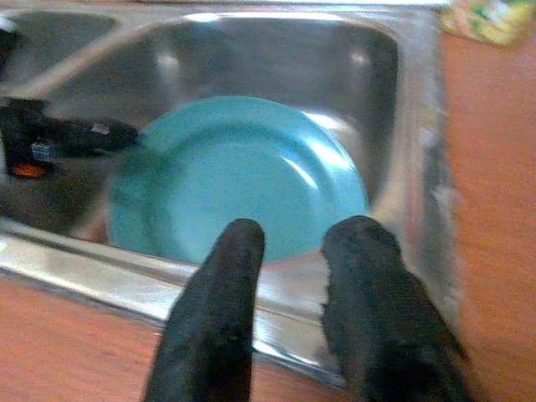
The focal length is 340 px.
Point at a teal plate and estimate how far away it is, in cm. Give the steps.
Pixel: (239, 179)
Opposite edges: (112, 183), (357, 174)
Apparent size = sqrt((357 - 112)^2 + (183 - 174)^2) = 245 px
True size ≈ 21.9 cm
Depth = focal length * true size / apparent size = 340 * 21.9 / 245 = 30.4 cm
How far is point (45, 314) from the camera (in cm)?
16.2
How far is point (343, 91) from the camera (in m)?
0.427
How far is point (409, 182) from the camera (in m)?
0.198
